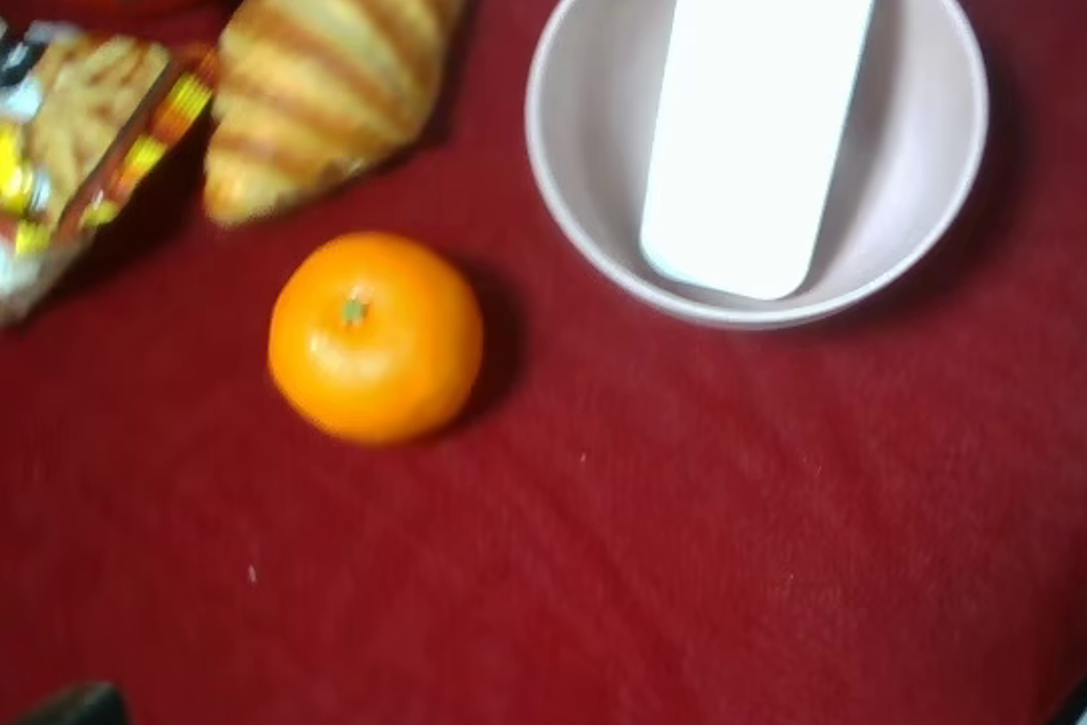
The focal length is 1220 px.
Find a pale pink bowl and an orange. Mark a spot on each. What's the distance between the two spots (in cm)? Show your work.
Pale pink bowl: at (562, 146), depth ≈ 42.9 cm
Orange: at (375, 335), depth ≈ 41.8 cm
Offset across the image ≈ 9.3 cm
Depth offset = 42.9 - 41.8 = 1.1 cm
Distance = √(offset across the image² + depth offset²) = √(9.3² + 1.1²) = 9.4 cm
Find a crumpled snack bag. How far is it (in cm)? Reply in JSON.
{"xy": [47, 127], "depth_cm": 45.9}
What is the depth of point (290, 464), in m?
0.47
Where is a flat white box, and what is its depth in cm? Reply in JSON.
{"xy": [759, 115], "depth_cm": 41.8}
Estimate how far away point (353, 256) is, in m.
0.43
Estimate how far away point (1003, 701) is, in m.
0.43
